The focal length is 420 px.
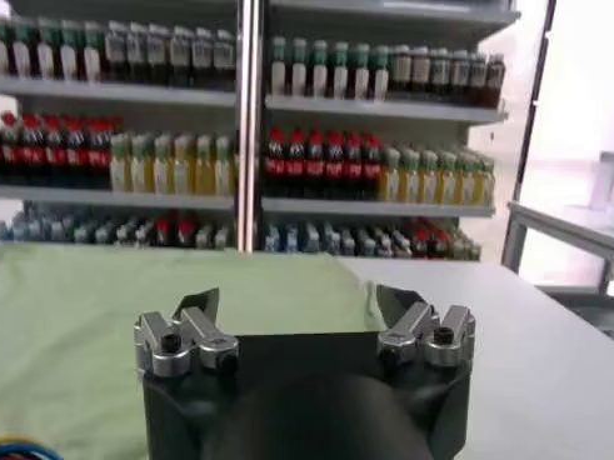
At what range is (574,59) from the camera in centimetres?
207.3

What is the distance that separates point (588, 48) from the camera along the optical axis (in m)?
2.060

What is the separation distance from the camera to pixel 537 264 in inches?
86.23

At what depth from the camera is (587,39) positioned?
80.29 inches

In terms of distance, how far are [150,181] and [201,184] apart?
0.379 feet

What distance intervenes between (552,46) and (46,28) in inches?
85.13

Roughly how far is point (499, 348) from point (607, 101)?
2.465m

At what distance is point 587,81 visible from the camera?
6.980 feet

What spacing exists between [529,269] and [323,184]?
169.3 centimetres

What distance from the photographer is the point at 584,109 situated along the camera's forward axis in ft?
7.170

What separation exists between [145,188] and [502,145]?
5.083ft

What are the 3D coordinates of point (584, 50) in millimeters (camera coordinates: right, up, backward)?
(1389, 896, -2061)

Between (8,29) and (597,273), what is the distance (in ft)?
8.842

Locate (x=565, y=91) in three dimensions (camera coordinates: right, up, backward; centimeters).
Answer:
(134.2, 71.5, -213.6)

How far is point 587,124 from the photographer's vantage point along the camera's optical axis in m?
2.222

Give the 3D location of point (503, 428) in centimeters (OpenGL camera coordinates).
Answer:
(12.0, -12.2, -25.0)

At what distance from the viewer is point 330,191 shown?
990mm

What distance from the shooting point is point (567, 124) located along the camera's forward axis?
7.239 feet
